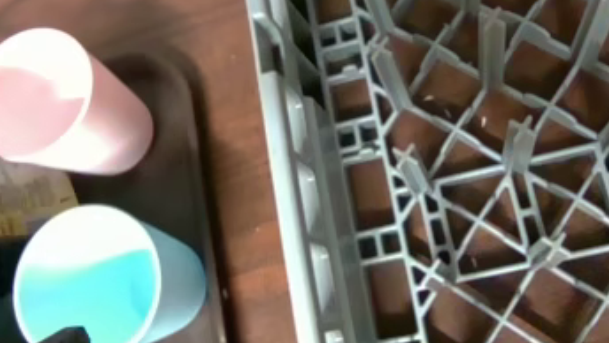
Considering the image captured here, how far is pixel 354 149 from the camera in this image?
0.339 m

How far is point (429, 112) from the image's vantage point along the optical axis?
33.6 centimetres

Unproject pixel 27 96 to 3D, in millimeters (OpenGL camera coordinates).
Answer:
(-161, 44, -356)

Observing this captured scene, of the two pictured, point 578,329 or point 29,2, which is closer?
point 578,329

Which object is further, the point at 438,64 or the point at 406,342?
the point at 438,64

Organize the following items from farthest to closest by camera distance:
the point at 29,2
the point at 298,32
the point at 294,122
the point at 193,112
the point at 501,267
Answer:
the point at 29,2
the point at 193,112
the point at 298,32
the point at 501,267
the point at 294,122

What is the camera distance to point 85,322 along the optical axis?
32.3 cm

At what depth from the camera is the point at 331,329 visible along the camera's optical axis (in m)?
0.255

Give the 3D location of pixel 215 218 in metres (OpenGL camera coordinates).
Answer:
(-0.055, -0.030, -0.372)

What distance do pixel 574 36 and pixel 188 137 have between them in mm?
248

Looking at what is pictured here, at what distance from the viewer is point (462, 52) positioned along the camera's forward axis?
33.6 centimetres

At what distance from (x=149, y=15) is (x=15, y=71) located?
0.109 meters

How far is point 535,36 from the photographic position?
0.317 meters

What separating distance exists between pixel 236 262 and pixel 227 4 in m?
0.179

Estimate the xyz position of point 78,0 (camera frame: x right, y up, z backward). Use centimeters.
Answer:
(-16.6, 12.8, -44.7)

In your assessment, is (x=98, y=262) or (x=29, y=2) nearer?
(x=98, y=262)

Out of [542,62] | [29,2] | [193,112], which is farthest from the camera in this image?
[29,2]

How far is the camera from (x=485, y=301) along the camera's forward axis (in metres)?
0.301

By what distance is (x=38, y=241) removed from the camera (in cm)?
30.2

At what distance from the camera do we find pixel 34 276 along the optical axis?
1.002 ft

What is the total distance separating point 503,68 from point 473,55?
19 millimetres

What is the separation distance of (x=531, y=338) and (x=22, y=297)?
0.257m

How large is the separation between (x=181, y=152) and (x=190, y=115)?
0.083 feet
